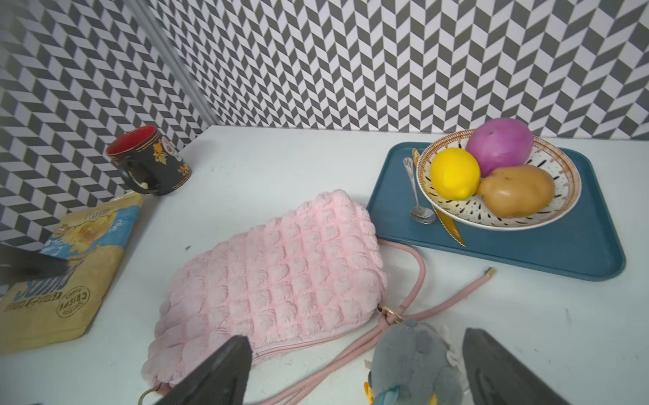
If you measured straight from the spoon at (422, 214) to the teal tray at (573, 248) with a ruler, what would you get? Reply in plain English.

roughly 17.3 cm

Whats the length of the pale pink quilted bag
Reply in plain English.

About 27.7 cm.

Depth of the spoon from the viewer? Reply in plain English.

The depth is 32.5 cm.

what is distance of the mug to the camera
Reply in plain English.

About 46.3 cm from the camera.

